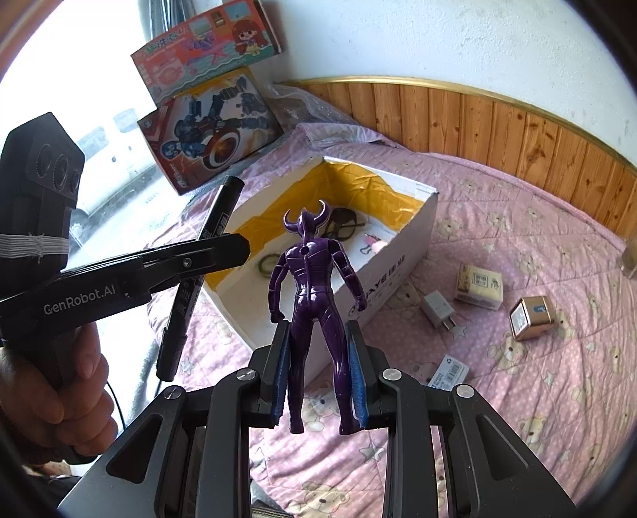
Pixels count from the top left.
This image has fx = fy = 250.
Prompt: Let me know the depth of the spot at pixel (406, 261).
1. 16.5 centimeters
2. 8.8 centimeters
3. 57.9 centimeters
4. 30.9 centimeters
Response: 4

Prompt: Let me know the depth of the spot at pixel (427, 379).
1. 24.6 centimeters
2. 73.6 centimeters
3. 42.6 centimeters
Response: 1

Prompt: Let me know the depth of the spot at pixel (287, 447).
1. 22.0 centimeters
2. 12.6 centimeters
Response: 1

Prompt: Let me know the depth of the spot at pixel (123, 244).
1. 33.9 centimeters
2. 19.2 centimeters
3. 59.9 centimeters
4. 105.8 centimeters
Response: 3

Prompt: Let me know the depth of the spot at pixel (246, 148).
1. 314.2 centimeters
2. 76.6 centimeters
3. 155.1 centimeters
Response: 2

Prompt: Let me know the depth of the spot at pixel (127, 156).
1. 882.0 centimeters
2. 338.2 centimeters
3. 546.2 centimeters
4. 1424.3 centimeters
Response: 2

